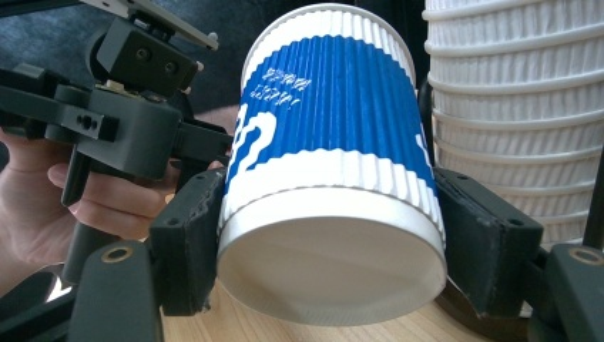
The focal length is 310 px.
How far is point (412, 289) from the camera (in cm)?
8.0
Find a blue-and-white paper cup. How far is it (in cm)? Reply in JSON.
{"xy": [332, 255], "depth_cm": 7.2}
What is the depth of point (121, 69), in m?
0.165
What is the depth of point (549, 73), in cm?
10.7
